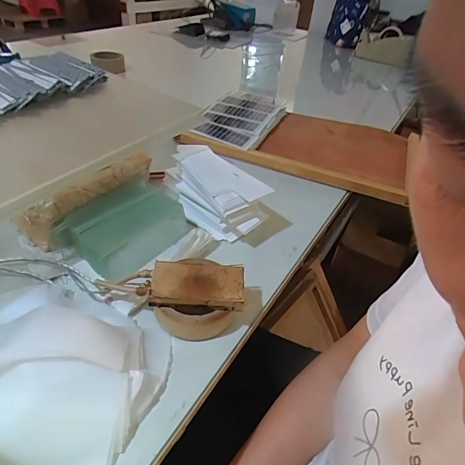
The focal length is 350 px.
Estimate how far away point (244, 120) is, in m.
0.757
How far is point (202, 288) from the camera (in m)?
0.371
